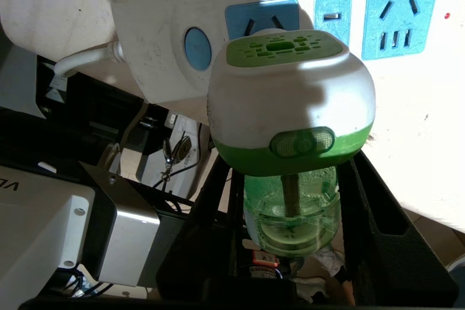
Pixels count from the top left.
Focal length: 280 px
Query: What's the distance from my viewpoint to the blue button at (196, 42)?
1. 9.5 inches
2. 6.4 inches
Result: 2
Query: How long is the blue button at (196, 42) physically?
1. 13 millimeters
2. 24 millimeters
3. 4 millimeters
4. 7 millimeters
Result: 2
